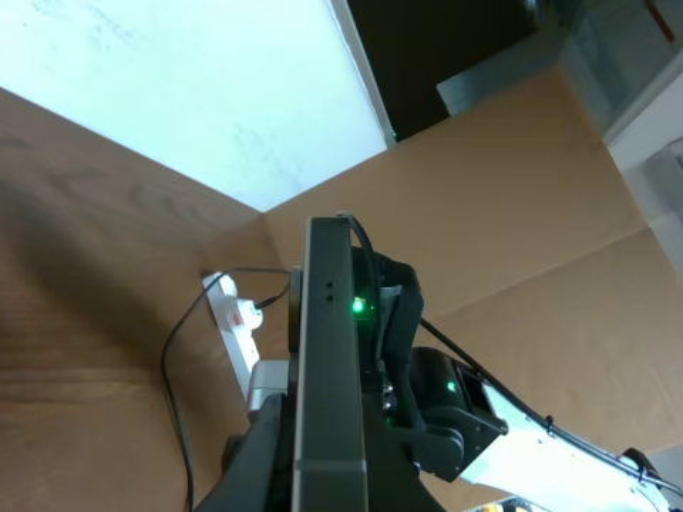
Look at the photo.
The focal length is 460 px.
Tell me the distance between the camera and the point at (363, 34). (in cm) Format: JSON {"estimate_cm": 77.7}
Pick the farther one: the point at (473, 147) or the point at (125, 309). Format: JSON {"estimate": "point at (473, 147)"}
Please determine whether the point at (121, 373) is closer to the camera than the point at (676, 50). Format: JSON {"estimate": true}
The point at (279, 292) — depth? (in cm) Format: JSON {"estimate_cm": 110.0}
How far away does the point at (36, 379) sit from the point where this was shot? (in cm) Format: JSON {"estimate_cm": 38.7}
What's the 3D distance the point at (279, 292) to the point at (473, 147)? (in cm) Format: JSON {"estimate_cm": 55.0}
